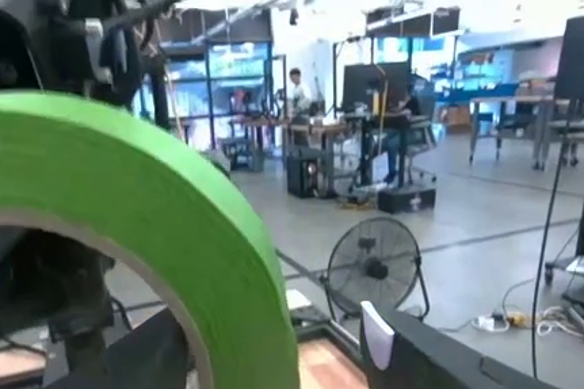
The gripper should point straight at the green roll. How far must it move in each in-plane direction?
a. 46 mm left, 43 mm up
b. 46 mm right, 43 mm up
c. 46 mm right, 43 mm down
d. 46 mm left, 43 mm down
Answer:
a
